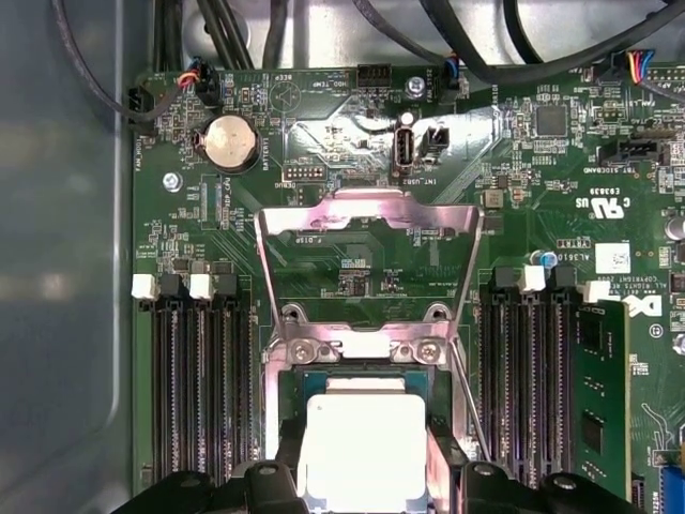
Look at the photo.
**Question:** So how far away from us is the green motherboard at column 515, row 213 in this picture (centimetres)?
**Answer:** 16.1 centimetres

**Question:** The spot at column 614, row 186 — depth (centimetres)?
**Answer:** 16.0 centimetres

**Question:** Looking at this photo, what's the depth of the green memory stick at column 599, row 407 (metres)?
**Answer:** 0.139 metres

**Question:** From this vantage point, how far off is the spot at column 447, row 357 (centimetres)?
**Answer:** 15.9 centimetres

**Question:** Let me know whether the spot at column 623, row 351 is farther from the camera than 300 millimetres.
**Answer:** Nope

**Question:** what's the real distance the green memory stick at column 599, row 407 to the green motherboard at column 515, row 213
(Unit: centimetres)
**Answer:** 7.3 centimetres

